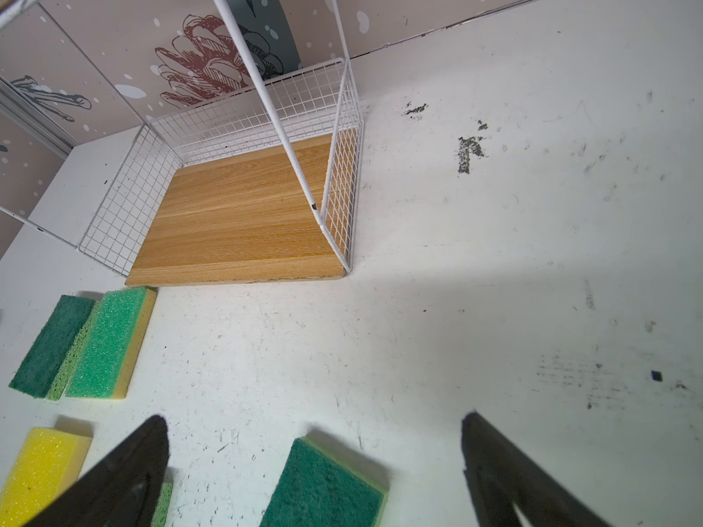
Input: How far forward of the tool tip is the green rectangular sponge near (32, 379), along the tool axis? Tell me briefly.
Output: The green rectangular sponge near (32, 379): 19.5 centimeters.
Input: In which direction and by how much should the end effector translate sideways to align with the green rectangular sponge near (32, 379)? Answer in a sentence.
Output: That's 33.2 centimeters to the left.
